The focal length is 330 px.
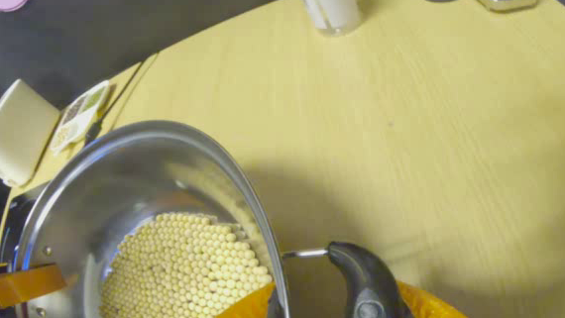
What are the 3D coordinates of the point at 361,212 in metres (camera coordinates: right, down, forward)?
(0.056, 0.044, 0.221)

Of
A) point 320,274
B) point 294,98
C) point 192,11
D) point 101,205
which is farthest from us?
point 192,11

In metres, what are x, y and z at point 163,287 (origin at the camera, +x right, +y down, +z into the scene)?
(-0.092, 0.107, 0.208)

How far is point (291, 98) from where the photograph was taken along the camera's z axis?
1.059ft

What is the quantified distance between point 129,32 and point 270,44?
0.329m

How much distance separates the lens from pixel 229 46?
455mm

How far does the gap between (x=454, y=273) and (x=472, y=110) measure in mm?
147

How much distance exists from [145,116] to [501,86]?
0.456 meters

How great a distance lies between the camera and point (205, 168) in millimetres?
192

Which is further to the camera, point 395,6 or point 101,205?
point 395,6

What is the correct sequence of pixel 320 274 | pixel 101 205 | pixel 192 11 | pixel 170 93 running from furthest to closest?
1. pixel 192 11
2. pixel 170 93
3. pixel 101 205
4. pixel 320 274

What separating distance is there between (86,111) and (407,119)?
572 millimetres

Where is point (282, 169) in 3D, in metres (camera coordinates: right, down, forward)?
(0.000, 0.011, 0.275)

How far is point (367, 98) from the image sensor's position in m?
0.278

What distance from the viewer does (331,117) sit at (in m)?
0.284

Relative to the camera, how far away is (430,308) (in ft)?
0.331

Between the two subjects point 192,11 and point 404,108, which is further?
point 192,11

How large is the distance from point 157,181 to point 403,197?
0.599 feet

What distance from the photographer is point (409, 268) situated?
7.20 inches

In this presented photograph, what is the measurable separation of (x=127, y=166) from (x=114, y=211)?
0.179 ft

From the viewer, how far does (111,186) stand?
0.233 m

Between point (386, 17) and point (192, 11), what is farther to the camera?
point (192, 11)

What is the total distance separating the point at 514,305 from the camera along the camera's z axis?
0.135 m
